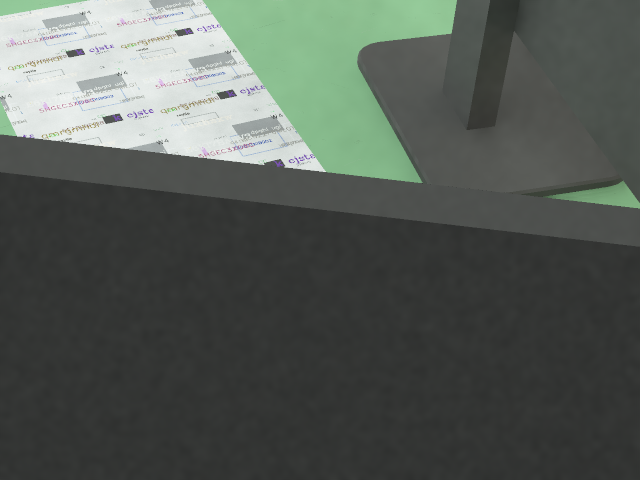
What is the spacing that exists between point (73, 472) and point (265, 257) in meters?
0.152

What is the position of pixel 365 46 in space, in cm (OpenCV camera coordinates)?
(4.0, -16.8, 115.2)

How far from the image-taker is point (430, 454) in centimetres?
51.8

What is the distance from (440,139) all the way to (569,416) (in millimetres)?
583

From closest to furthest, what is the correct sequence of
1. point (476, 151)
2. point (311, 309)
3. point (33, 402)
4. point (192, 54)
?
point (311, 309) → point (33, 402) → point (476, 151) → point (192, 54)

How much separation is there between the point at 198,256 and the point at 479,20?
0.604m

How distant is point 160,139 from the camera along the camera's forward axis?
1.050m

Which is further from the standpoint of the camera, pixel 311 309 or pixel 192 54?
pixel 192 54

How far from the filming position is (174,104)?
1.086 metres

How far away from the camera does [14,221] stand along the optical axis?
457 millimetres

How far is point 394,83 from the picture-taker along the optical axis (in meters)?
1.113

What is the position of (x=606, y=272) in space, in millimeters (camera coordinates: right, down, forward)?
(97, 11, 447)

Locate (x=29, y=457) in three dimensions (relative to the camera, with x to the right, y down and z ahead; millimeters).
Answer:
(-119, 89, 544)

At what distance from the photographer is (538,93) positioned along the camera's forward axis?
1.118 metres

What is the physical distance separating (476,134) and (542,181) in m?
0.073

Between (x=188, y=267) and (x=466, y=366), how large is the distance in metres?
0.108

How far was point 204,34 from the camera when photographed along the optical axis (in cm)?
116.5

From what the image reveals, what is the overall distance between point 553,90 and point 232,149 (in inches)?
11.13

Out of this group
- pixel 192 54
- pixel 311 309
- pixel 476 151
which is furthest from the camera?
pixel 192 54

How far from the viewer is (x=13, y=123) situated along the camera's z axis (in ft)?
3.452

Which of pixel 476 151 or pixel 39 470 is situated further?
pixel 476 151

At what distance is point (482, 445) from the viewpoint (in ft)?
1.679
